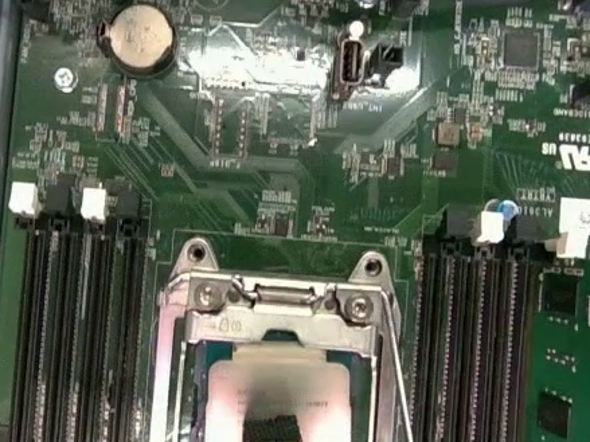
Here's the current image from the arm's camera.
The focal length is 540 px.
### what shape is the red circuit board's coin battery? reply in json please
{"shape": "round", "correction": "the circuit board is green, not red"}

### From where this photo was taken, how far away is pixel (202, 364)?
16.0 centimeters or so.

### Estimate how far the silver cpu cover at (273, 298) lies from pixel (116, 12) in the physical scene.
Somewhere around 10.1 centimeters.

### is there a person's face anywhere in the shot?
no, there isn't

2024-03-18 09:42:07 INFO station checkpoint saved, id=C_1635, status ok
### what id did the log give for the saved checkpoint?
C_1635

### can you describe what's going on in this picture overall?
it's a close view looking down at a green circuit board, with a processor held in a silver metal frame near the bottom. rows of long, mostly black slots run down both sides of the frame. there's also a round coin battery near the top left and lots of tiny components all over.

